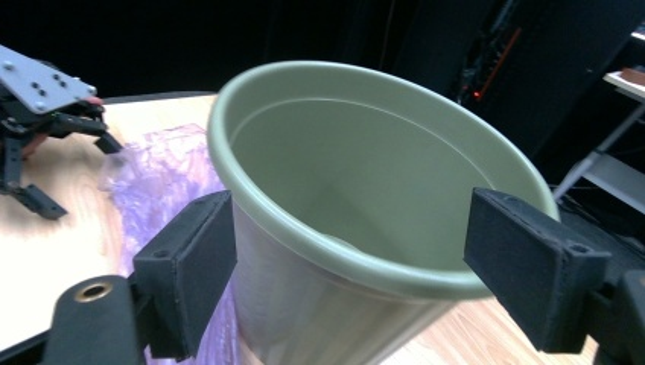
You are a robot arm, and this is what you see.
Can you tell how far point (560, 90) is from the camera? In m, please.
1.444

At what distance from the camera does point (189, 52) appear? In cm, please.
129.1

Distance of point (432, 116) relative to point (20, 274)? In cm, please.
38.8

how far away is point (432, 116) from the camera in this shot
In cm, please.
30.8

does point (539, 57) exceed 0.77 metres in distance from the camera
yes

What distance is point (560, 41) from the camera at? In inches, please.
57.7

